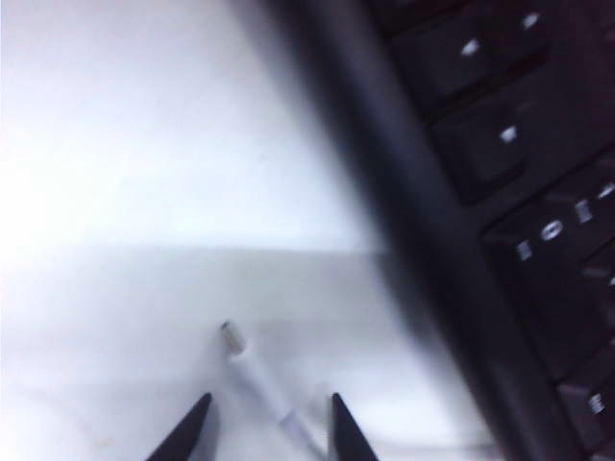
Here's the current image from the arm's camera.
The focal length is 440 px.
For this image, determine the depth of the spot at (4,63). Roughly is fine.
It's roughly 3 inches from the lens.
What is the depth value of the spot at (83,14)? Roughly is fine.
It's roughly 4 inches from the lens.
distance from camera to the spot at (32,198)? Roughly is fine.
Estimated at 4 inches.
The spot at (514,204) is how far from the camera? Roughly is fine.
I'd say 4 inches.
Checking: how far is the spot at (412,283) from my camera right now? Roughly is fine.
4 inches from the camera.
